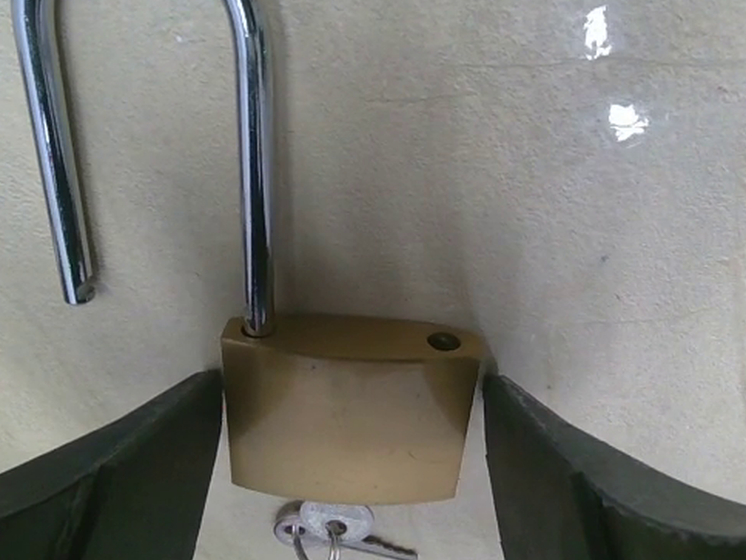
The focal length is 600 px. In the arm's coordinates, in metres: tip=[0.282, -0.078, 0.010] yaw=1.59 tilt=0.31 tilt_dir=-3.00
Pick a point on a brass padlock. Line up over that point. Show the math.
Brass padlock: at (346, 414)
Where the gripper would land: (351, 386)
Offset right in the picture ≈ 0.000 m
Offset up in the picture ≈ 0.006 m, ignoring height (the point only appears below the landing spot because of the viewpoint)
Picture right, in the arm's axes = (cos(yaw), sin(yaw)) = (cos(1.59), sin(1.59)) = (-0.019, 1.000)
Picture up, in the arm's axes = (-sin(yaw), cos(yaw)) = (-1.000, -0.019)
Move = offset right × picture right + offset up × picture up = 0.000 × (-0.019, 1.000) + 0.006 × (-1.000, -0.019) = (-0.006, 0.000) m
Target = tip + move = (0.282, -0.078) + (-0.006, 0.000) = (0.276, -0.078) m
Length of the move = √((-0.006)² + 0.000²) = 0.006 m
Lined up to begin with (within 0.02 m)? 0.006 < 0.02, so yes
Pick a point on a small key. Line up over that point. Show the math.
Small key: at (321, 526)
Where the gripper would land: (351, 386)
Offset right in the picture ≈ -0.009 m
Offset up in the picture ≈ -0.052 m
Picture right, in the arm's axes = (cos(yaw), sin(yaw)) = (cos(1.59), sin(1.59)) = (-0.019, 1.000)
Picture up, in the arm's axes = (-sin(yaw), cos(yaw)) = (-1.000, -0.019)
Move = offset right × picture right + offset up × picture up = -0.009 × (-0.019, 1.000) + (-0.052) × (-1.000, -0.019) = (0.052, -0.008) m
Target = tip + move = (0.282, -0.078) + (0.052, -0.008) = (0.334, -0.086) m
Length of the move = √(0.052² + (-0.008)²) = 0.053 m
Lined up to begin with (within 0.02 m)? 0.053 ≥ 0.02, so no
